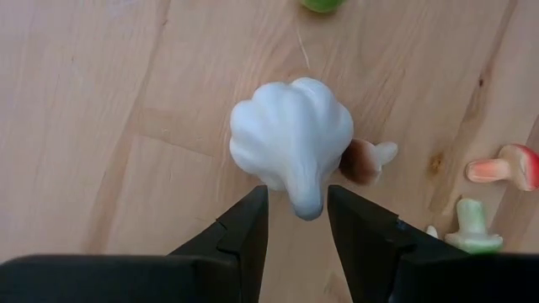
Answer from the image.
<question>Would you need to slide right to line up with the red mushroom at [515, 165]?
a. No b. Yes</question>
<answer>b. Yes</answer>
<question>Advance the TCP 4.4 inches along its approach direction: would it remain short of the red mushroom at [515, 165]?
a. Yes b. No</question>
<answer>b. No</answer>
